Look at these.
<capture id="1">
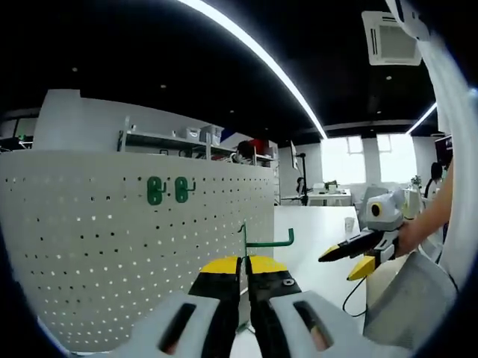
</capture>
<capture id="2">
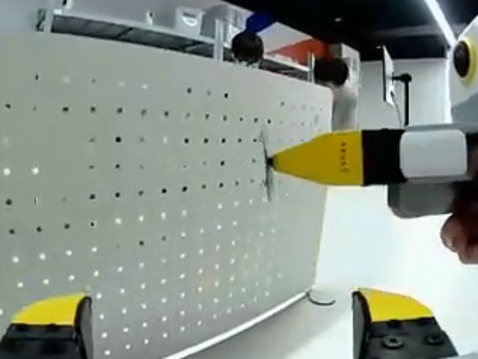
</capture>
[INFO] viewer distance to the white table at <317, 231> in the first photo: 88.8 centimeters
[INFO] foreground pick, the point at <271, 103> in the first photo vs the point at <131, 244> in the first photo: the point at <131, 244> in the first photo
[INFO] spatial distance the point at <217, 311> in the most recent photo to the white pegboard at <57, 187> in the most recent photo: 26.7 centimeters
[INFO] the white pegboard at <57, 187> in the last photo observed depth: 24.1 centimeters
